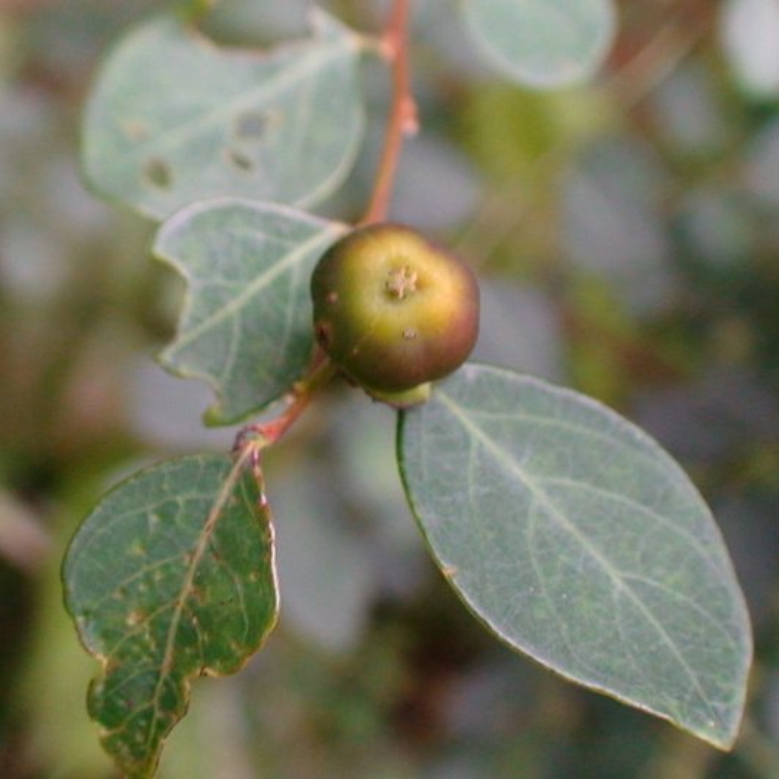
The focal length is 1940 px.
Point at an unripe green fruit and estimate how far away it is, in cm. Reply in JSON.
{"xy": [394, 311], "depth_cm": 12.6}
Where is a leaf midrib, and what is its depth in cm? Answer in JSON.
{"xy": [581, 539], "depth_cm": 13.2}
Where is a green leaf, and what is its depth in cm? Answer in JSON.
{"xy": [579, 546], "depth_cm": 13.2}
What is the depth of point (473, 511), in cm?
13.2
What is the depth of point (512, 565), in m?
0.129
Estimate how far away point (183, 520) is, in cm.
12.9
